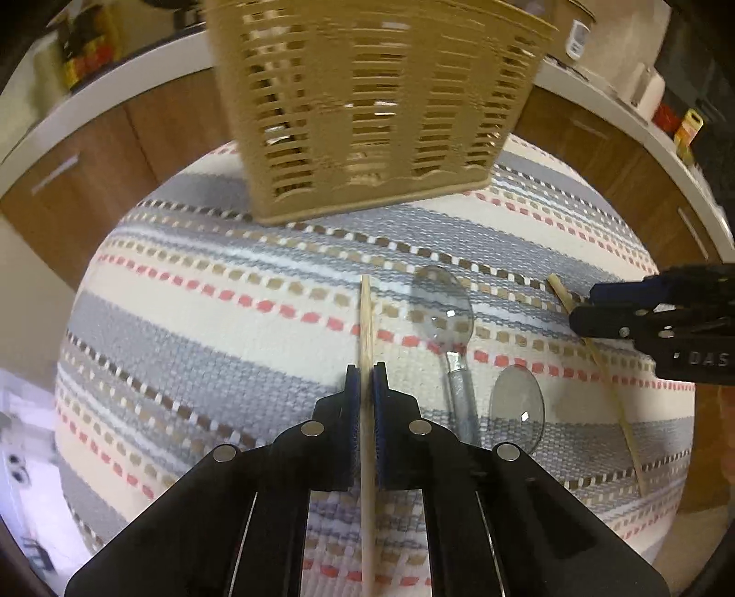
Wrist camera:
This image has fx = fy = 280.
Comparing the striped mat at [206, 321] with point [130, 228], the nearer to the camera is the striped mat at [206, 321].
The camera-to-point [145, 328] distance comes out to 13.1cm.
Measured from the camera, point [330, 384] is 12.9cm away.
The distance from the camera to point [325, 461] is 6.7cm.
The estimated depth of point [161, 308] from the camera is 13.7cm.
